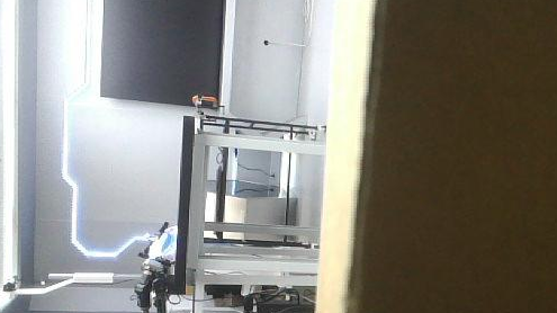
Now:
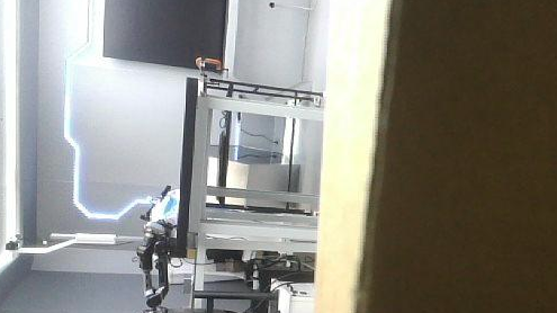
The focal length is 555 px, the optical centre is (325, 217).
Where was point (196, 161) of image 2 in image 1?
[193, 197]
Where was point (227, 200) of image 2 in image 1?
[225, 235]
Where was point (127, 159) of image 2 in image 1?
[125, 197]
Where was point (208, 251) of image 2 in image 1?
[207, 287]
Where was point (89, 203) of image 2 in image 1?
[87, 241]
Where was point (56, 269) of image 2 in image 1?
[54, 309]
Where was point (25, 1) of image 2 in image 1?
[23, 45]
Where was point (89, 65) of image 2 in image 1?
[87, 106]
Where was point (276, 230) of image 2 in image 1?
[275, 263]
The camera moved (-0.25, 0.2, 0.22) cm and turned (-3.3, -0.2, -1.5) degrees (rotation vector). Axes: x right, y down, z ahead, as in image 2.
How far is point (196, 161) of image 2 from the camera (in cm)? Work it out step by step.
Match in image 1: (193, 197)
Lens distortion: small
With the camera's turn undone = (193, 197) rotated by (3.3, 0.2, 1.5) degrees = (196, 161)
Shift in x = 196 − 196 = 0 px, too small to triangulate
Depth ≈ 243.7 cm
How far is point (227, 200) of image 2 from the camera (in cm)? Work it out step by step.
Match in image 1: (225, 235)
Lens distortion: small
With the camera's turn undone = (225, 235) rotated by (3.3, 0.2, 1.5) degrees = (227, 200)
Shift in x = 227 − 227 = 0 px, too small to triangulate
Depth ≈ 365.3 cm
